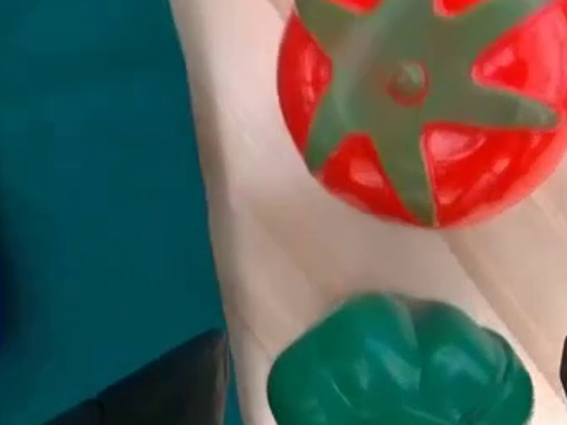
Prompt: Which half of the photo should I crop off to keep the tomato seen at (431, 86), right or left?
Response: Left

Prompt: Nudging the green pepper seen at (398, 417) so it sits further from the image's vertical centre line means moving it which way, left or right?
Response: Right

